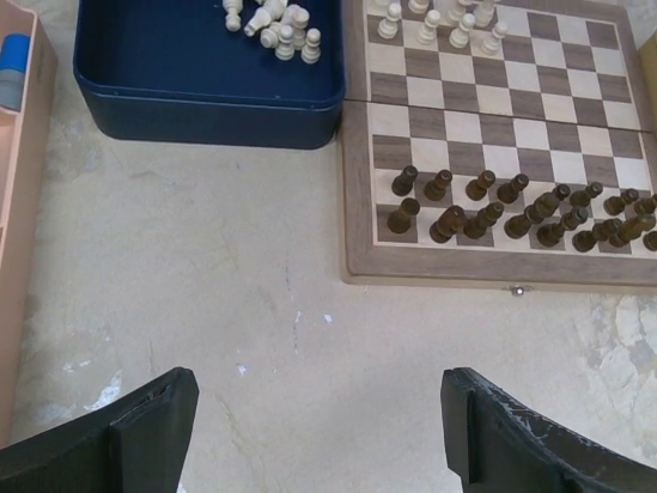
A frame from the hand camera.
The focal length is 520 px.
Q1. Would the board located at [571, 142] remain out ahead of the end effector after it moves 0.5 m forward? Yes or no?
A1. no

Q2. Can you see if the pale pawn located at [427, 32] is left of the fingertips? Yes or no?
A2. no

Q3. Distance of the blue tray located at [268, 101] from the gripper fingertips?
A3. 0.264 m

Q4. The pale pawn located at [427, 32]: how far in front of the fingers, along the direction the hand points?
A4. 0.375 m

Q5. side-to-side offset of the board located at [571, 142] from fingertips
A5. 0.195 m to the right

